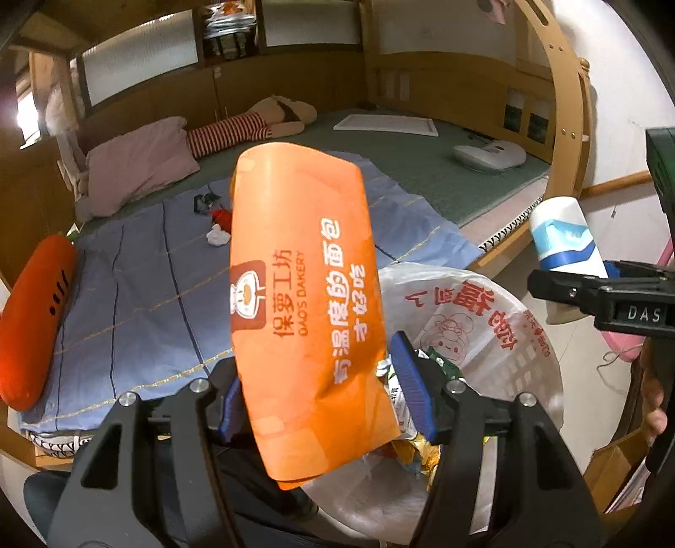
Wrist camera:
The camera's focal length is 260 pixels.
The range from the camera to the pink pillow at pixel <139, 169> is 29.6 inches.
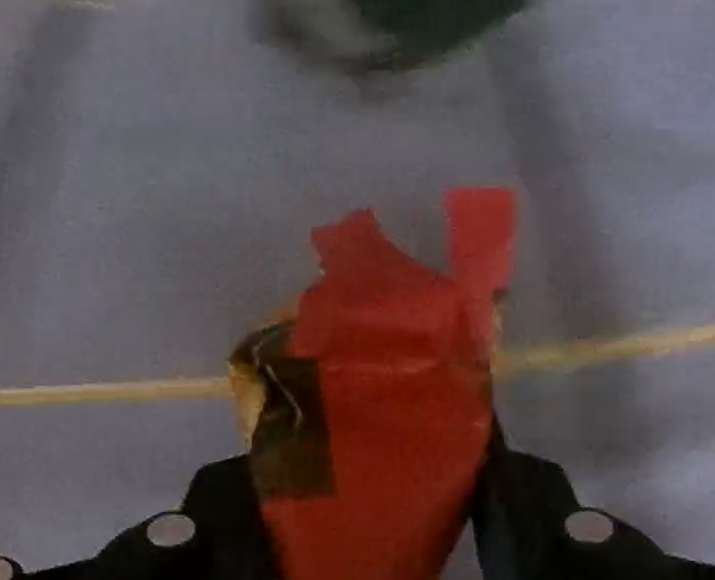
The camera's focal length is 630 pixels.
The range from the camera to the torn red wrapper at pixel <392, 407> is 3.7 inches.
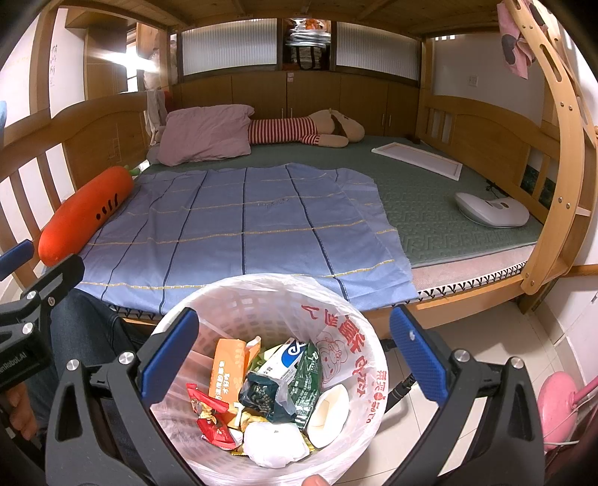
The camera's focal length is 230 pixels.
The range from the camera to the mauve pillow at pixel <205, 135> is 39.8 inches.
